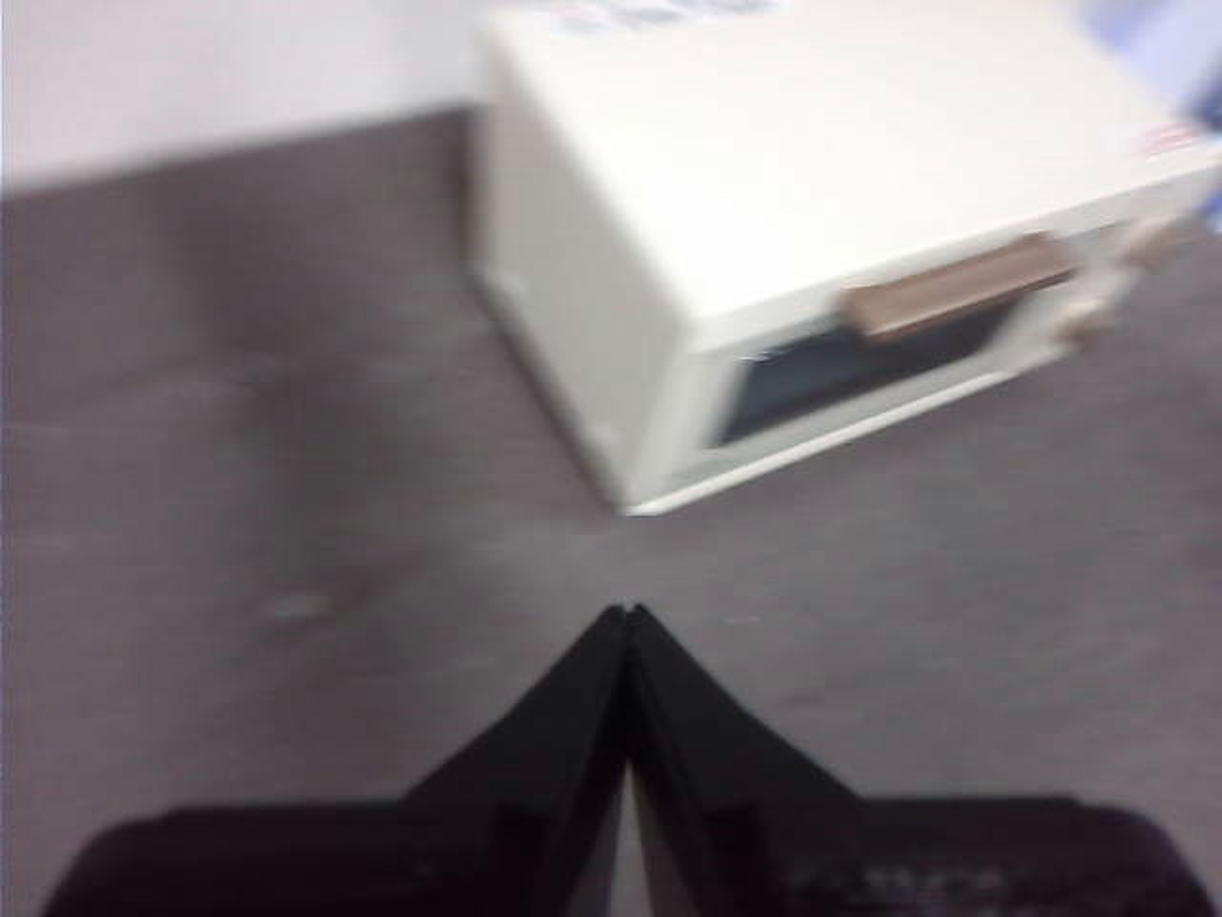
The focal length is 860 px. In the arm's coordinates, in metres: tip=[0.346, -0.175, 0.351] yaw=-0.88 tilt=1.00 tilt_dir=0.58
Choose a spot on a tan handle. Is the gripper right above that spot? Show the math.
Tan handle: at (923, 300)
Where the gripper would land: below the picture
Offset right in the picture ≈ 0.163 m
Offset up in the picture ≈ 0.248 m
Picture right, in the arm's axes = (cos(yaw), sin(yaw)) = (cos(-0.88), sin(-0.88)) = (0.637, -0.771)
Picture up, in the arm's axes = (-sin(yaw), cos(yaw)) = (0.771, 0.637)
Move = offset right * picture right + offset up * picture up = 0.163 * (0.637, -0.771) + 0.248 * (0.771, 0.637) = (0.295, 0.032) m
New position = tip + move = (0.346, -0.175) + (0.295, 0.032) = (0.641, -0.143) m
Distance to move = sqrt(0.295^2 + 0.032^2) = 0.297 m
Lined up (within 0.02 m)? 0.297 >= 0.02, so no
